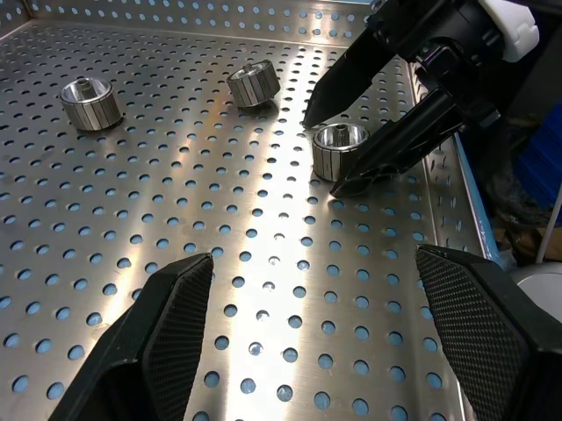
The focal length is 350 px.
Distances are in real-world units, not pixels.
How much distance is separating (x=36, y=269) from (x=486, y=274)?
0.684 ft

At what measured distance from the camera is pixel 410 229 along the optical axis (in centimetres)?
21.2

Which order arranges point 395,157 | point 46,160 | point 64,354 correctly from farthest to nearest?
point 46,160, point 395,157, point 64,354

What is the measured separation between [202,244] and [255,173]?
6.7cm

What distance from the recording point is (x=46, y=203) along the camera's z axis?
0.705ft

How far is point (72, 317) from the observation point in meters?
0.168

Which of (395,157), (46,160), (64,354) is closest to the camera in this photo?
(64,354)

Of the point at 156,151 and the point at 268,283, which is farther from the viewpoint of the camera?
the point at 156,151

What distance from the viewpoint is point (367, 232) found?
0.209 m

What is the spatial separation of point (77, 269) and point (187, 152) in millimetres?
110

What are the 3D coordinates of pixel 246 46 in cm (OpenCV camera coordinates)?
(-4.1, -17.8, 36.6)

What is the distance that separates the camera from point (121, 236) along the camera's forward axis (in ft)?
0.655

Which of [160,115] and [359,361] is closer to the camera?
[359,361]

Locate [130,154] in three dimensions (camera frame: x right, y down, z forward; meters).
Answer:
(-0.111, -0.042, 0.247)

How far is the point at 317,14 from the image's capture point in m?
0.370

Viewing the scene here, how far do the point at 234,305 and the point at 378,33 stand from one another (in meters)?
0.165

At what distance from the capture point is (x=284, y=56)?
13.96 inches

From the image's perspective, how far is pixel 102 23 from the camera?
392 mm

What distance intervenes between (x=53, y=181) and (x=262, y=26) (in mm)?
275

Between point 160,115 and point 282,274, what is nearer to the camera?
point 282,274

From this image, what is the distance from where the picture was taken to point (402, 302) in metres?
0.178

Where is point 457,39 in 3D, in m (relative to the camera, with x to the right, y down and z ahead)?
(0.081, -0.082, 0.159)

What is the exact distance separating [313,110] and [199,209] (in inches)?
4.48
